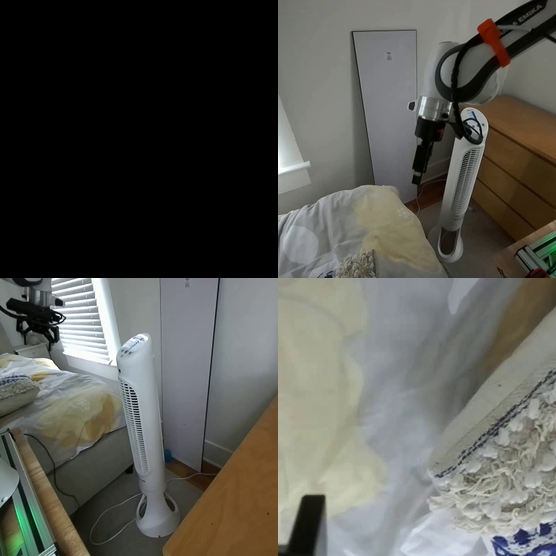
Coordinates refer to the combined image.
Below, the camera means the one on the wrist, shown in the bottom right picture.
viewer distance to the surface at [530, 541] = 50.5 cm
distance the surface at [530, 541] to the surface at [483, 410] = 15.0 cm
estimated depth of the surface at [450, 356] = 50.5 cm
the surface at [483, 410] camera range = 44.5 cm
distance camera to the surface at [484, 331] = 52.1 cm
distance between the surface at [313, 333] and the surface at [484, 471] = 18.7 cm
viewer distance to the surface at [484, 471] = 43.5 cm
